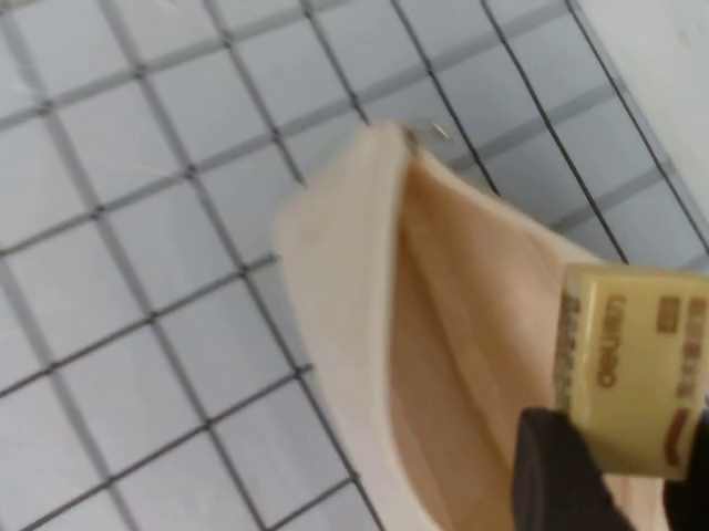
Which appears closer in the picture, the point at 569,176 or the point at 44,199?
the point at 44,199

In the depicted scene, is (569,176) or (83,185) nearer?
(83,185)

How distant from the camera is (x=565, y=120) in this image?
29.5 cm

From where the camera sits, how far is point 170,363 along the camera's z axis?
0.806 feet

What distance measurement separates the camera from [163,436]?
24.1cm

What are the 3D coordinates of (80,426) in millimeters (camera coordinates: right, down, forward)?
(-95, 51, 236)

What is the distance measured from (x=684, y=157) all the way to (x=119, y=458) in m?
0.259

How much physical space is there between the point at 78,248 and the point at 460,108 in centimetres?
16.2

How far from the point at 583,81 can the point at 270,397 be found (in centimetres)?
19.2

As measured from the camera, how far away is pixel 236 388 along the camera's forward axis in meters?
0.249

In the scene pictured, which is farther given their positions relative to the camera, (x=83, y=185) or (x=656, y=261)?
(x=656, y=261)

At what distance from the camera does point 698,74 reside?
0.272 m

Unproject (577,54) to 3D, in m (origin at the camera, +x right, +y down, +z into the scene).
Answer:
(0.100, -0.100, 0.300)

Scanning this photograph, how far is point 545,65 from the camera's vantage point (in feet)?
0.971

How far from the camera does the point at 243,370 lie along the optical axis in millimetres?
251

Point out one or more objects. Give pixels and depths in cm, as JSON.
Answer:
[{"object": "eraser", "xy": [632, 370], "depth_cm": 11.2}]

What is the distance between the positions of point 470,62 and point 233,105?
103mm

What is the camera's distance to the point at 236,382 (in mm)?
249
